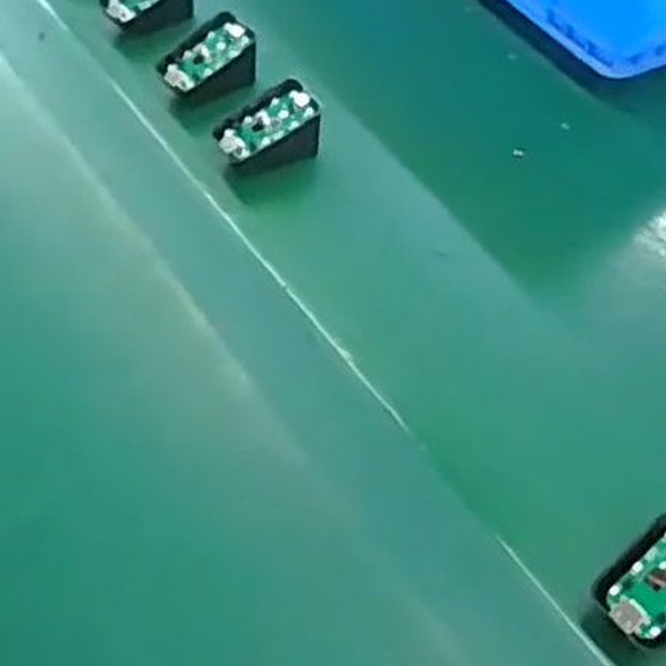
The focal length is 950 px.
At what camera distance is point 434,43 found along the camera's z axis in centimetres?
77.7

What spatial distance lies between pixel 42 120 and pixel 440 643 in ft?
1.476

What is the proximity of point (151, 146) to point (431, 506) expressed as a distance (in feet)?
1.085

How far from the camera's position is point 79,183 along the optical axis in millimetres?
632

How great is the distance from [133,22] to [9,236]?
229mm

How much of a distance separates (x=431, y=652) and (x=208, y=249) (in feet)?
0.935

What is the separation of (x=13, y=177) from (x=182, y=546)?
289 mm

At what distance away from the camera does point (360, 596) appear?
46.2cm

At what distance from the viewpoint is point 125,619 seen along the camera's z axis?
46.3 centimetres

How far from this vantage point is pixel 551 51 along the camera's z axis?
2.480ft

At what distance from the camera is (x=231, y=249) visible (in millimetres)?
601

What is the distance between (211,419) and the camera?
0.526 metres

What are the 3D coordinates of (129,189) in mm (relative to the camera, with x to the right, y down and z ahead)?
(-130, -91, 631)

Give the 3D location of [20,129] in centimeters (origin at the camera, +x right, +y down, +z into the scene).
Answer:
(-21.1, -13.6, 66.8)

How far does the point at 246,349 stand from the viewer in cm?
55.4

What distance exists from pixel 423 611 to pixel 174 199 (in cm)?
31.7

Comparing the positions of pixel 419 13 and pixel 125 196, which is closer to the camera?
pixel 125 196

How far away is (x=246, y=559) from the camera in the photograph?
1.567 ft

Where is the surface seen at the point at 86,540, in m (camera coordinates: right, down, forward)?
(-0.125, 0.107, 0.488)
